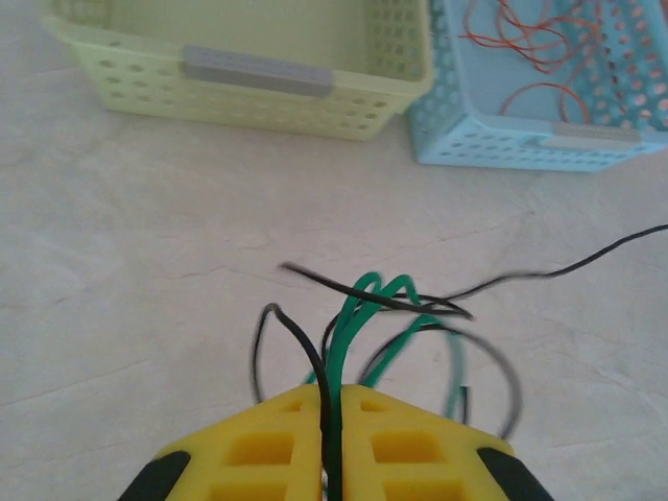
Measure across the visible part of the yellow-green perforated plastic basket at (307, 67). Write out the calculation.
Actual size ≈ 20.0 cm
Opposite edges: (85, 69), (432, 69)
Apparent size = 432 - 85 = 347 px
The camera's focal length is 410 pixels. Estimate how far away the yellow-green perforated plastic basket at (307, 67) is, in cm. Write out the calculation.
Distance from the camera = focal length × actual size / apparent size = 410 × 20.0 / 347 = 23.6 cm
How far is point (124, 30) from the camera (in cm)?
28.4
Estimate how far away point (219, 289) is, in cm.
26.3
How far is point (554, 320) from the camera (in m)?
0.330
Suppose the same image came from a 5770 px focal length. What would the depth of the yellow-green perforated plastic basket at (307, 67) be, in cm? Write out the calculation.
Distance from the camera = focal length × actual size / apparent size = 5770 × 20.0 / 347 = 332.6 cm
